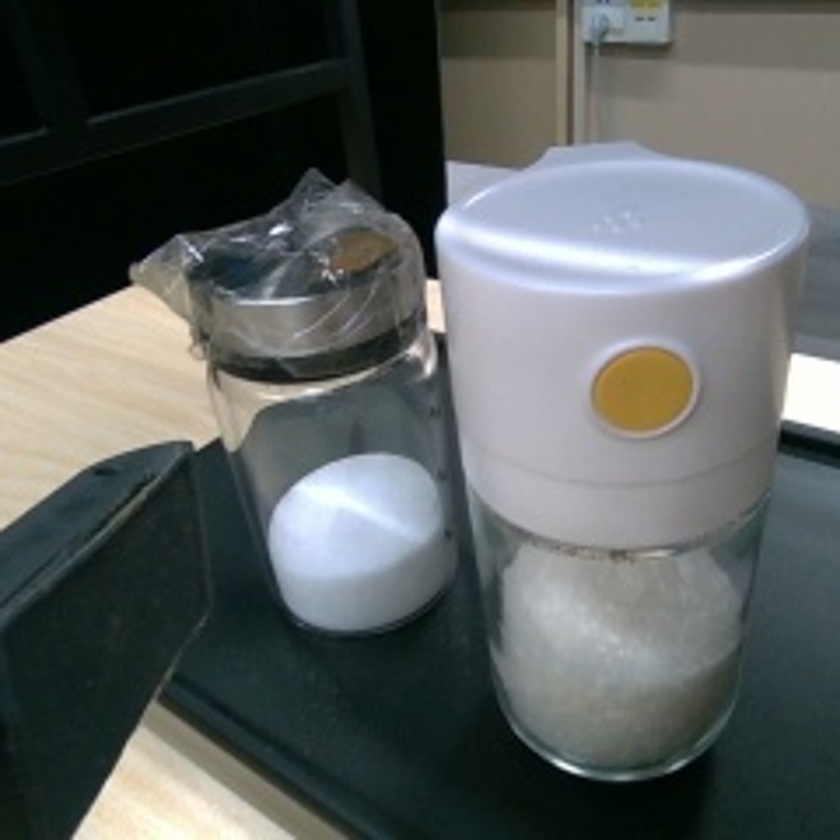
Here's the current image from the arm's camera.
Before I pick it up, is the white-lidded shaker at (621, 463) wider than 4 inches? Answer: No
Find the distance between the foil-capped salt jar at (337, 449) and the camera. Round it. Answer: 7 inches
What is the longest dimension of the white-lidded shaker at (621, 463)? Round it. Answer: 5 inches
